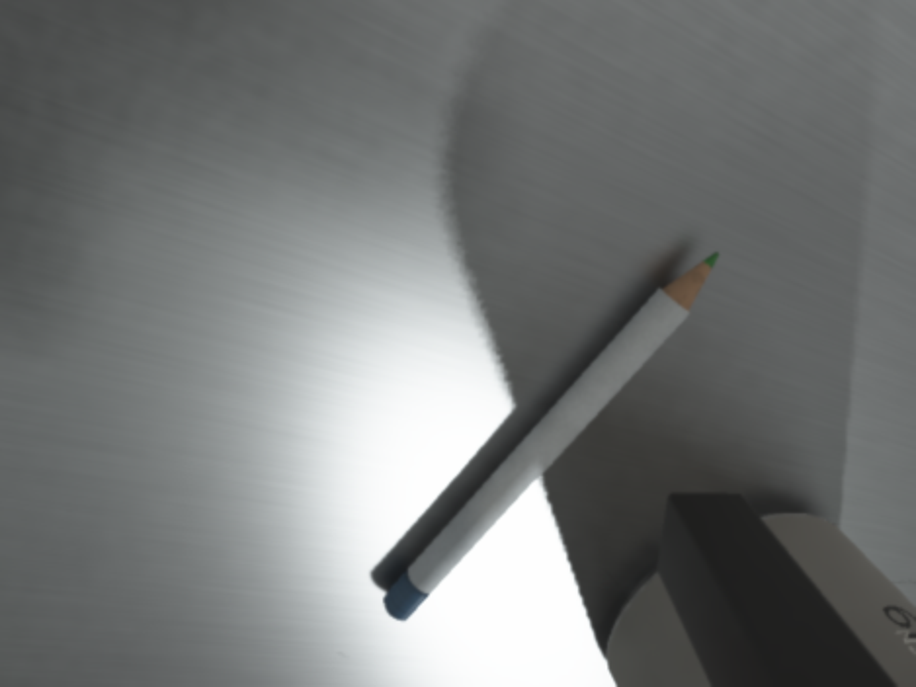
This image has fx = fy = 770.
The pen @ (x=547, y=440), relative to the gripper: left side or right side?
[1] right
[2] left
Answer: [1] right
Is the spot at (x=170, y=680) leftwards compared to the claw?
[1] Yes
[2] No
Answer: [1] Yes
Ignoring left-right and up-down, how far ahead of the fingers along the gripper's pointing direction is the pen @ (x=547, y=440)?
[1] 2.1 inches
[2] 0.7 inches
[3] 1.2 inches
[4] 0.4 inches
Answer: [1] 2.1 inches
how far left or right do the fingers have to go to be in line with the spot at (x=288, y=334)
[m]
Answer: Left: 0.010 metres.
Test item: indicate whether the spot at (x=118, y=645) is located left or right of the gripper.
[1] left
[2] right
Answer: [1] left
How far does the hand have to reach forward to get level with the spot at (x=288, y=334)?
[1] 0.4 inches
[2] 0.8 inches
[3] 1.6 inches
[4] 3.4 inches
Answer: [3] 1.6 inches
